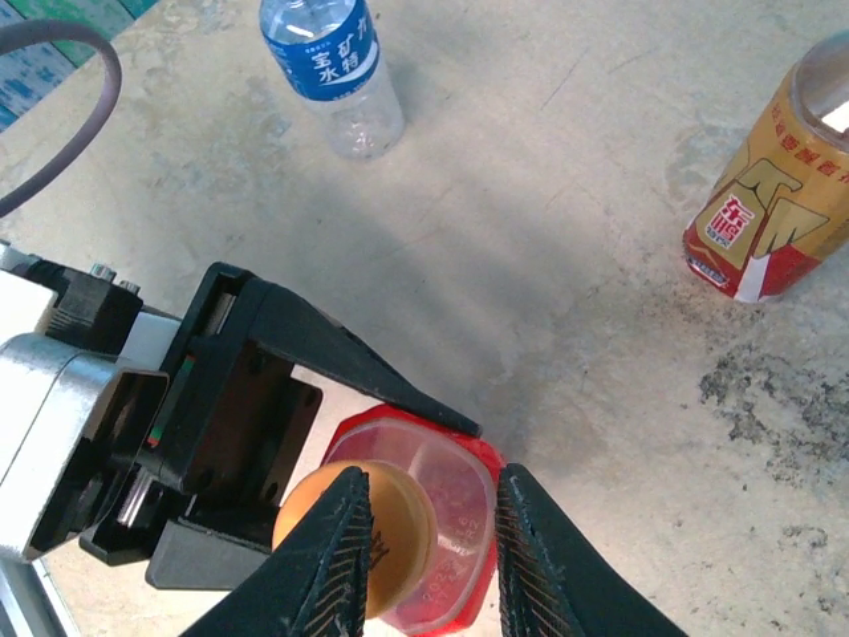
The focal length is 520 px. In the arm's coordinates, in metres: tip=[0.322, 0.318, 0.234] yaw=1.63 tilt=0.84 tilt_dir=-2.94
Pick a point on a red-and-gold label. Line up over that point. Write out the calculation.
Red-and-gold label: pixel (778, 186)
Where the gripper would land: (464, 496)
Offset right in the picture: about 0.135 m
Offset up in the picture: about 0.127 m
Picture right, in the arm's axes = (cos(yaw), sin(yaw)) = (cos(1.63), sin(1.63)) = (-0.059, 0.998)
Picture up, in the arm's axes = (-sin(yaw), cos(yaw)) = (-0.998, -0.059)
Move = offset right * picture right + offset up * picture up = 0.135 * (-0.059, 0.998) + 0.127 * (-0.998, -0.059) = (-0.135, 0.127) m
New position = tip + move = (0.322, 0.318) + (-0.135, 0.127) = (0.187, 0.445) m
Length of the move = sqrt((-0.135)^2 + 0.127^2) = 0.185 m
Lined up already (within 0.02 m)? 0.185 >= 0.02, so no
